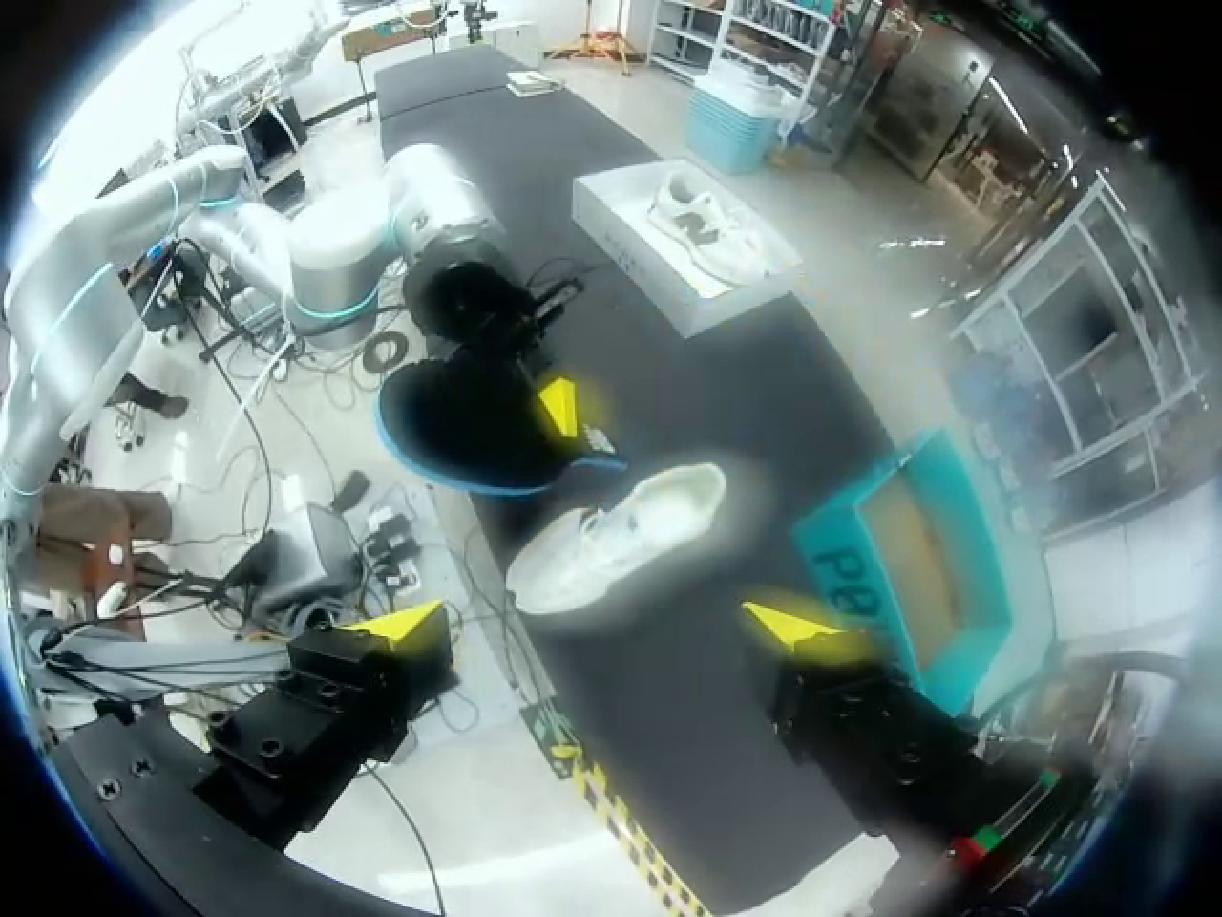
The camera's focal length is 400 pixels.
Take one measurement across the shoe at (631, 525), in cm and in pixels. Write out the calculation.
True size ≈ 28.0 cm
Edges: (514, 598), (720, 470)
Apparent size = √((720 − 514)² + (598 − 470)²) = 243 px
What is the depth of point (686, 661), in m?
0.484
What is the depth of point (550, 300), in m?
0.290
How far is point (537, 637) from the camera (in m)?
0.483
